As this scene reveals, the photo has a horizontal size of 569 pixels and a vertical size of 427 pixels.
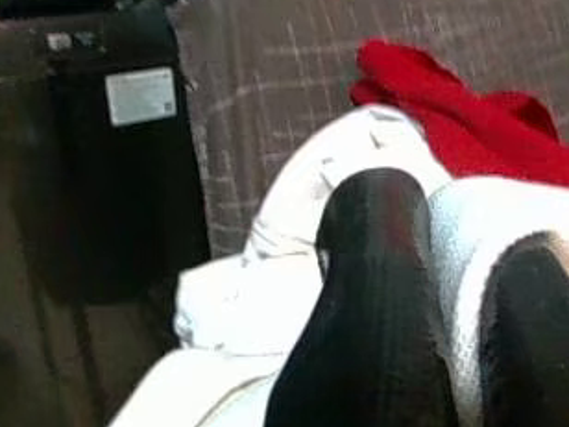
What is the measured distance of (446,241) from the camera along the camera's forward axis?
0.08 m

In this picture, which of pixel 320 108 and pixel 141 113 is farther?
pixel 141 113

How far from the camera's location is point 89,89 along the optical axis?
642 mm

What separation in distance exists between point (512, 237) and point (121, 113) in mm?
608

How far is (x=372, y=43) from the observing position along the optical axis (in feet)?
1.45

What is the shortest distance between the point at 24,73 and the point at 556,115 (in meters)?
0.42

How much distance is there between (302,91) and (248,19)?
5.3 cm

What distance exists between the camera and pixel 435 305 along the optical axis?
0.07m

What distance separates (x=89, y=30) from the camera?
64.7 cm

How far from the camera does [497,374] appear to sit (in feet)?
0.21

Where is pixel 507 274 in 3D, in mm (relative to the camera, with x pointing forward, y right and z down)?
(72, 22, 6)

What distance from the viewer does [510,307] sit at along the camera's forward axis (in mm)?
68

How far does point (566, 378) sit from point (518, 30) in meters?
0.49

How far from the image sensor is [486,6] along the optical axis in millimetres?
502

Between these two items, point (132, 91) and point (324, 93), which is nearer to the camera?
point (324, 93)

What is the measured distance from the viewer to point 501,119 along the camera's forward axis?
395 millimetres

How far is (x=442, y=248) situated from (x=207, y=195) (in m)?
0.38

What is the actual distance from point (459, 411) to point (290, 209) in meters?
0.32

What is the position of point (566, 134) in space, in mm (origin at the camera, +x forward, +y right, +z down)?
(508, 198, -56)

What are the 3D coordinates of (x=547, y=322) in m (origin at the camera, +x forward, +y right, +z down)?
(0.065, 0.023, 0.010)

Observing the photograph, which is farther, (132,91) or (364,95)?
(132,91)
